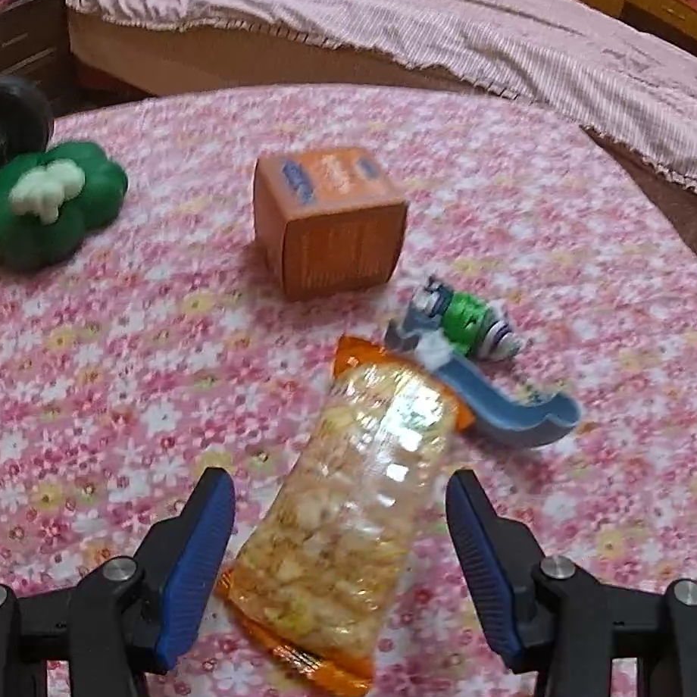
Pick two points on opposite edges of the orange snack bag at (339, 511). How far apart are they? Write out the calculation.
Actual size: about 4.0 cm
Edge pixels: (282, 483), (412, 548)
Size in the image = sqrt((412 - 282)^2 + (548 - 483)^2) = 145 px
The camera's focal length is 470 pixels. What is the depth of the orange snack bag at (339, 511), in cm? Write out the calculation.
Distance from the camera = focal length * actual size / size in the image = 470 * 4.0 / 145 = 13.0 cm
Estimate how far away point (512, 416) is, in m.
0.153
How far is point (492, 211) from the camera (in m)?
0.237
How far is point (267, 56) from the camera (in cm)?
79.2
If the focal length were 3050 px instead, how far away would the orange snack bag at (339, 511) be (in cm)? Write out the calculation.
Distance from the camera = focal length * actual size / size in the image = 3050 * 4.0 / 145 = 84.1 cm
